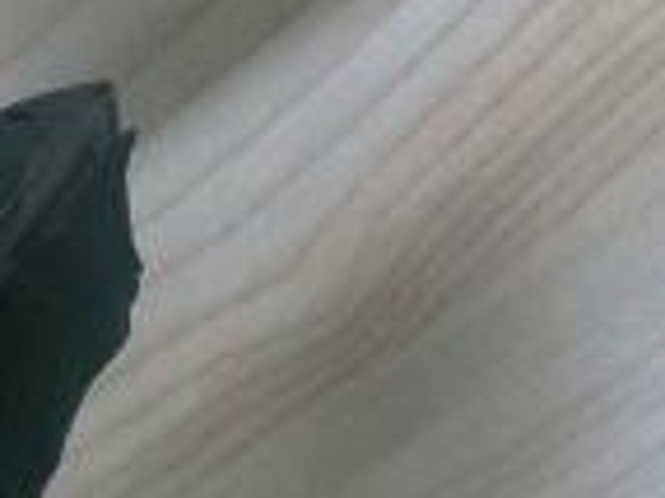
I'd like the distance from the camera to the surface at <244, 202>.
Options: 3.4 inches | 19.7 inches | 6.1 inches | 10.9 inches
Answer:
6.1 inches
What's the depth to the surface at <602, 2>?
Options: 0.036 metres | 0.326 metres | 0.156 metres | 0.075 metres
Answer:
0.156 metres
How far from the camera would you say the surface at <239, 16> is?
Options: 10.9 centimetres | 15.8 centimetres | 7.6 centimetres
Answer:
15.8 centimetres
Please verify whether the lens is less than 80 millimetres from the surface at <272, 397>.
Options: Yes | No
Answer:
No
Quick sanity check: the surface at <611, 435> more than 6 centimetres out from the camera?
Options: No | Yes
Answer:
Yes
